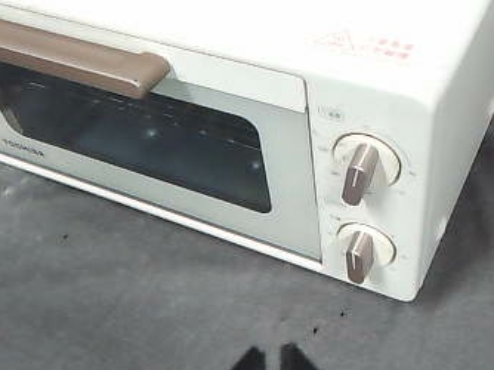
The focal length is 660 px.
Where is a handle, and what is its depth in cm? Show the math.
Location: (124, 73)
Opposite edges: (53, 74), (64, 35)
Span in the image = sqrt((64 - 53)**2 + (74 - 35)**2) = 41 px
Physical span ~ 2.3 cm
Depth = focal length * physical span / span in the image = 660 * 2.3 / 41 = 37.0 cm
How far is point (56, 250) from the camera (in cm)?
52.2
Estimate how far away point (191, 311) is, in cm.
47.5
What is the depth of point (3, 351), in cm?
47.1
